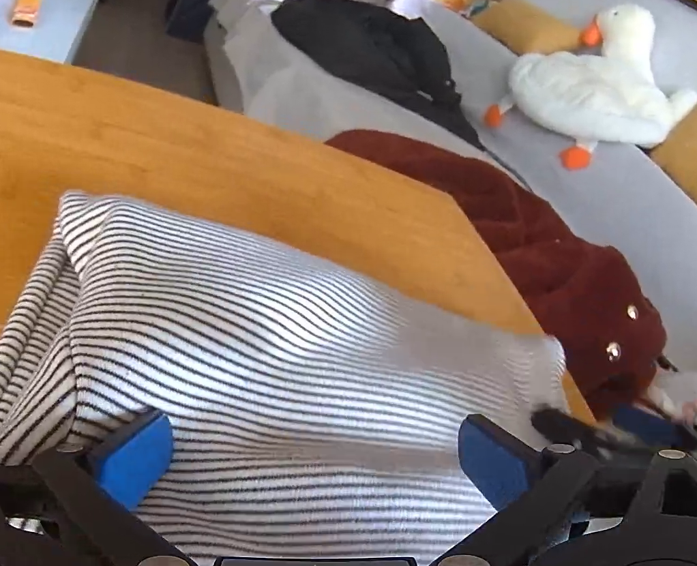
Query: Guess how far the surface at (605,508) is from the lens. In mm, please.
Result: 80 millimeters
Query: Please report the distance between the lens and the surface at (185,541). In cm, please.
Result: 11.5 centimeters
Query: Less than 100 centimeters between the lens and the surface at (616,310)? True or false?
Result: true
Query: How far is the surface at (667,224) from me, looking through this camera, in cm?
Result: 92.1 centimeters
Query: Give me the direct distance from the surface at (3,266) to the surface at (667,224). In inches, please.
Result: 43.7 inches
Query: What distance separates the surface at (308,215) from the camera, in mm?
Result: 335 millimeters
